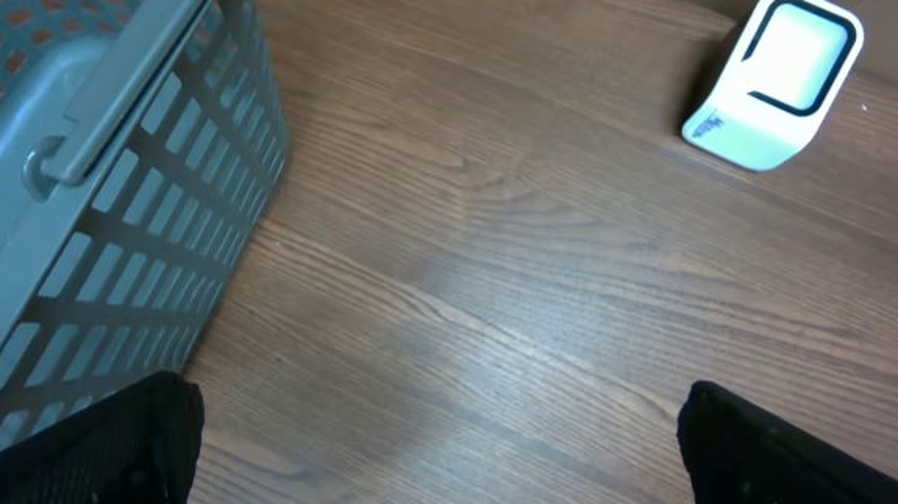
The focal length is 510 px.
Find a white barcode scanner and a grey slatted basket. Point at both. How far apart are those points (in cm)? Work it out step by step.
White barcode scanner: at (758, 116), depth ≈ 41.0 cm
Grey slatted basket: at (113, 139), depth ≈ 16.2 cm
Gap in the image plane ≈ 37.1 cm
Depth gap = 41.0 - 16.2 = 24.8 cm
Distance = √(gap in the image plane² + depth gap²) = √(37.1² + 24.8²) = 44.6 cm
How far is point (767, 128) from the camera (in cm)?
41.1
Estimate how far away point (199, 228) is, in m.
0.29
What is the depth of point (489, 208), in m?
0.45
